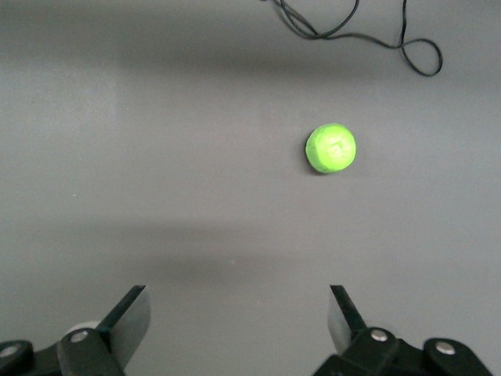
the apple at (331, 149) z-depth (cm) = 43.0
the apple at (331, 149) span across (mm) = 75
